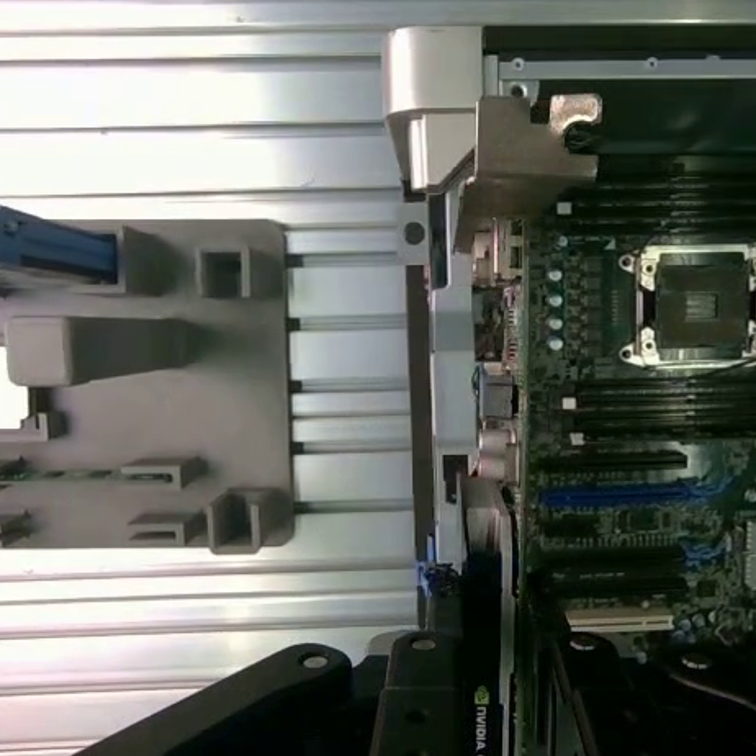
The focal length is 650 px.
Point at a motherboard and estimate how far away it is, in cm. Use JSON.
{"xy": [717, 311], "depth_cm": 39.6}
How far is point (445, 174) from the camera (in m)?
0.24
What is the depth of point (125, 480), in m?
0.39
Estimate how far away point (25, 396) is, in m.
0.39
